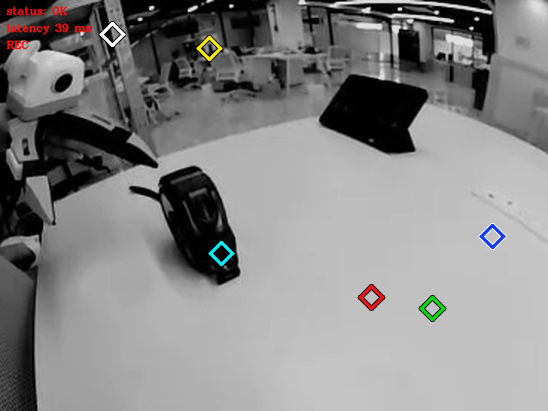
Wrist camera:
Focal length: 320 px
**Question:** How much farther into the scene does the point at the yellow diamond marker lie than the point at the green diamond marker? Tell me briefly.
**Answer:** About 5187 mm.

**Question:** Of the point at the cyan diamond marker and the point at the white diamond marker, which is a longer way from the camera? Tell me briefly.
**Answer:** Farther: the point at the white diamond marker

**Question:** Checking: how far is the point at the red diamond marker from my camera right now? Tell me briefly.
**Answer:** Close to 246 mm.

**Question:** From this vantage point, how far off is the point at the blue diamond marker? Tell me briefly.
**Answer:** I'd estimate 310 mm.

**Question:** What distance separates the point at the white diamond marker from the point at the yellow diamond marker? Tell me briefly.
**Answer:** It comes to 5285 mm.

